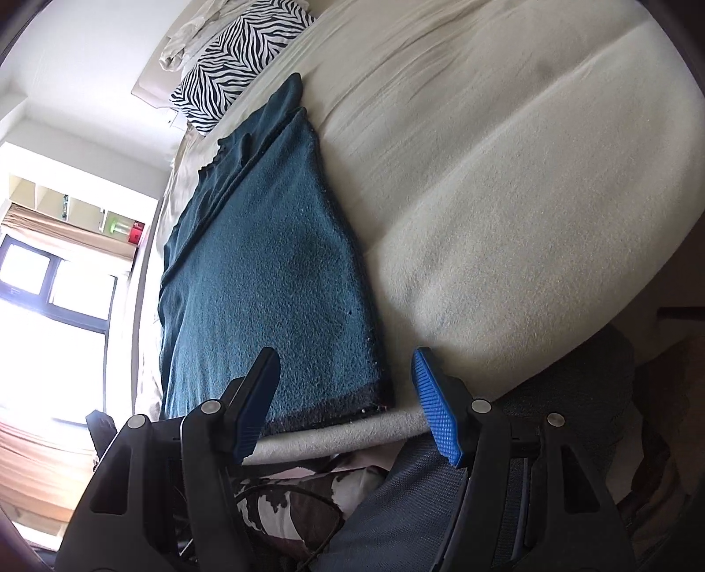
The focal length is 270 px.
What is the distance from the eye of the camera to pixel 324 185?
8.29 inches

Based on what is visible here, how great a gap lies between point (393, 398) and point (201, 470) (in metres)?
0.103

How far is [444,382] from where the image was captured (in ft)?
0.291

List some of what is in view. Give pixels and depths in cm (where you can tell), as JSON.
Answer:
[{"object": "sweater", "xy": [264, 273], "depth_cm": 23.0}, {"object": "bright window", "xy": [44, 308]}]

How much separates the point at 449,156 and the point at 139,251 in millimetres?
2424

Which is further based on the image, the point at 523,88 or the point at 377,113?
the point at 377,113

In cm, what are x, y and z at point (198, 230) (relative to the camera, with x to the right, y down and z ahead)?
(-24.4, -8.7, 40.6)

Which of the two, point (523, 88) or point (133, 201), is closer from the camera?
point (523, 88)

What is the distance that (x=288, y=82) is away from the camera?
13.31 inches

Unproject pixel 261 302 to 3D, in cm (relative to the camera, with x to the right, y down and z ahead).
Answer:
(-6.8, 1.7, 22.0)

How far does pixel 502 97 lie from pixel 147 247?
1.990 metres

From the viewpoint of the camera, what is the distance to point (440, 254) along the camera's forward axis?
135 millimetres

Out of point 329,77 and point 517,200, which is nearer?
point 517,200

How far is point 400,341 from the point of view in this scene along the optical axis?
138 millimetres

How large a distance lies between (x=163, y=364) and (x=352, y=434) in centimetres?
41.1

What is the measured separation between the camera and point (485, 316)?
111 mm

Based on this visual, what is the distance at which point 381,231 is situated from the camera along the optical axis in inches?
6.50

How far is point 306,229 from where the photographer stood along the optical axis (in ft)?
0.684
